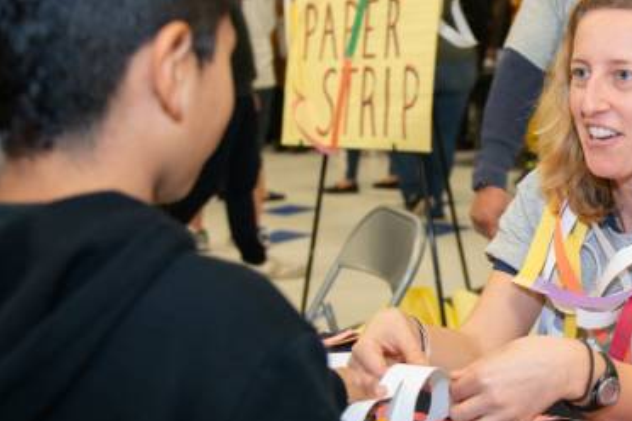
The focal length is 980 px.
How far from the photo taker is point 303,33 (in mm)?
3062

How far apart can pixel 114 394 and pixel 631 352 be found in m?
1.04

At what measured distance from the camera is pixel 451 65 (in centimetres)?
512

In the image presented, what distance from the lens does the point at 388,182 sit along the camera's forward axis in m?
7.31

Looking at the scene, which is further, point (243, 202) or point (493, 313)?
point (243, 202)

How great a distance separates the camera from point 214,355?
0.59m

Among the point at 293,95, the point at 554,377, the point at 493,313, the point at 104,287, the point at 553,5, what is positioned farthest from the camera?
the point at 293,95

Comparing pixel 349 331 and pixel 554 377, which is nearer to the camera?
pixel 554 377

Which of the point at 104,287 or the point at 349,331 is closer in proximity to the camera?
the point at 104,287

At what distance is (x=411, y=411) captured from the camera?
1.01 m

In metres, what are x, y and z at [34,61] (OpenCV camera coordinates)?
(-0.17, -0.09, 0.65)

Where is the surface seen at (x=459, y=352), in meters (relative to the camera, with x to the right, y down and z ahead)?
(0.22, 0.22, 1.50)

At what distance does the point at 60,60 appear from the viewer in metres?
0.65

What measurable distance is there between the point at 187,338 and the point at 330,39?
2417 mm

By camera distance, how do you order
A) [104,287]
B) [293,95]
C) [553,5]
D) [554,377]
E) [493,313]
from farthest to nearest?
[293,95] → [553,5] → [493,313] → [554,377] → [104,287]

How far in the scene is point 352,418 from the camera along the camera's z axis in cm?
106

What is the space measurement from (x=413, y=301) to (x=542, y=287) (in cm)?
93

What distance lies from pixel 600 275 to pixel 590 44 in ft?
1.18

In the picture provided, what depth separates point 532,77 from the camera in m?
2.50

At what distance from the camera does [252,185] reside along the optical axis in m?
3.33

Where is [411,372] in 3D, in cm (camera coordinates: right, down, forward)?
(10, 18, 105)

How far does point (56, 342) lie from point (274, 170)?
825cm

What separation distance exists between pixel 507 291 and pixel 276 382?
3.55 feet
